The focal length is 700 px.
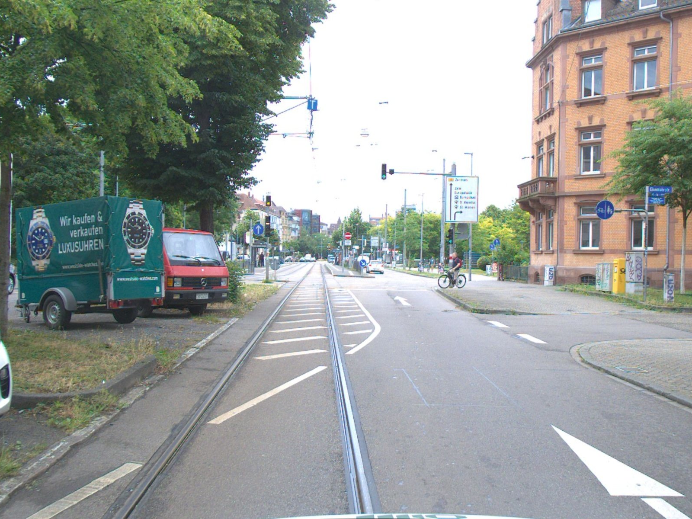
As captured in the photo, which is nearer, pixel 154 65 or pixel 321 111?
pixel 154 65

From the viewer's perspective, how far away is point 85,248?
42.4 feet

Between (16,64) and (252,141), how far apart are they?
1050cm

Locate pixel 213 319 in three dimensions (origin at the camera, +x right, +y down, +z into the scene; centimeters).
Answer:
(-290, 126, 1549)

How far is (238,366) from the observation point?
9.78 meters

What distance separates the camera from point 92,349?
9660mm

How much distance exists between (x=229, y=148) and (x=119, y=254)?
20.6 ft

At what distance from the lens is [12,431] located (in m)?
5.79

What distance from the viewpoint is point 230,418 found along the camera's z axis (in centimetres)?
677

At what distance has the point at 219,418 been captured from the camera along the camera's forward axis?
6.68 m

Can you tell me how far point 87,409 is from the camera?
647 cm

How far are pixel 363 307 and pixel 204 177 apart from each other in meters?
6.05

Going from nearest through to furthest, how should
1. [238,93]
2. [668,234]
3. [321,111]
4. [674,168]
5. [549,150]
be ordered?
[238,93]
[321,111]
[674,168]
[668,234]
[549,150]

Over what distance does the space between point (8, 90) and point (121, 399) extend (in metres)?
3.38

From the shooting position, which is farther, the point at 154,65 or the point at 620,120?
the point at 620,120

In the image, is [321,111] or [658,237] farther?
[658,237]

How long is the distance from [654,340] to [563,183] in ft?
77.9

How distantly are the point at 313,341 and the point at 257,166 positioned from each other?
757cm

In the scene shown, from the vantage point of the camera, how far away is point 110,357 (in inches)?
359

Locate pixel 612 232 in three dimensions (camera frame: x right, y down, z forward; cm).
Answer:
(1338, -129, 3455)

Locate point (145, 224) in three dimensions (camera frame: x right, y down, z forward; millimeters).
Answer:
(-3808, -628, 13433)

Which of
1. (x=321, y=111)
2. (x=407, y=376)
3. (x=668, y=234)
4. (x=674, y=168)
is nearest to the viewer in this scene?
(x=407, y=376)

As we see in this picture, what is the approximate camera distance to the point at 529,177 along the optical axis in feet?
137
